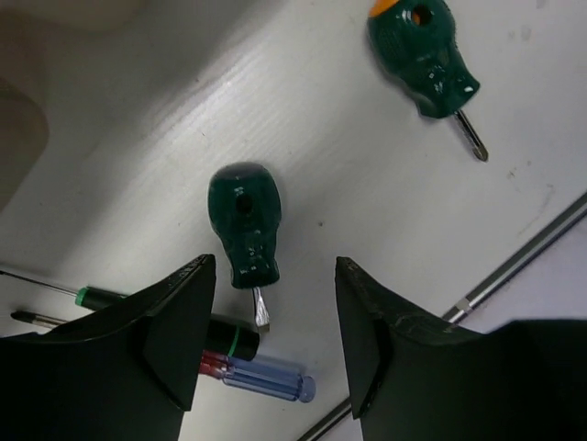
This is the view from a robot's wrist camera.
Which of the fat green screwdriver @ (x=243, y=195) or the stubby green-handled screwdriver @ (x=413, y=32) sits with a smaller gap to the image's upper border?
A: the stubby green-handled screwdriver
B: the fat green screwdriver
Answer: A
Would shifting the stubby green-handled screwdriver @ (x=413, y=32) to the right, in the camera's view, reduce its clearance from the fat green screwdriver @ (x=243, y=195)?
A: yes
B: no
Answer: B
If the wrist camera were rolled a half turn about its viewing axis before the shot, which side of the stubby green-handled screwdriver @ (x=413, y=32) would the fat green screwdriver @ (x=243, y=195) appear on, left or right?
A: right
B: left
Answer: A
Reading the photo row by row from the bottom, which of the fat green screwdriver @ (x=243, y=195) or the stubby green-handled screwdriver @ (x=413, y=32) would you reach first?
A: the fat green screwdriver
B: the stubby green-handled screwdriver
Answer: A
